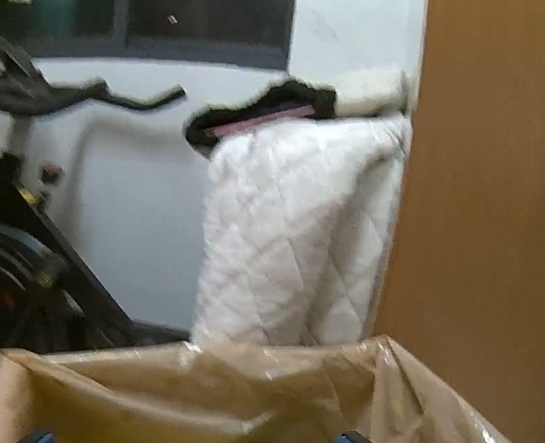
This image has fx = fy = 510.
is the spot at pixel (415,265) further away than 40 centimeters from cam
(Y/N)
Y
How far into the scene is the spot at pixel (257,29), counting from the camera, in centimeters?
134.6 centimeters
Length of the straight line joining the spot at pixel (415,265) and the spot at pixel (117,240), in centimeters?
97.0 centimeters
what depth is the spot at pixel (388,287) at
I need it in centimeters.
64.1 centimeters
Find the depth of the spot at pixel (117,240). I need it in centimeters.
138.5 centimeters
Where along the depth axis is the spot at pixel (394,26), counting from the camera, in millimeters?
1144 millimeters
